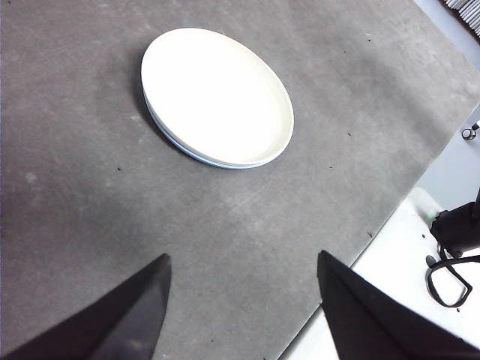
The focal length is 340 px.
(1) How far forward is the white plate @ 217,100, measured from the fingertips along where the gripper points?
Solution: roughly 14 in
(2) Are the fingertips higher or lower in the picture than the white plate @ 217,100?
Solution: lower
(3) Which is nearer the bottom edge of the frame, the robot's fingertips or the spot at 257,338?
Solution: the spot at 257,338
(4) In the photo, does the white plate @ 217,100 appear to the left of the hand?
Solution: yep
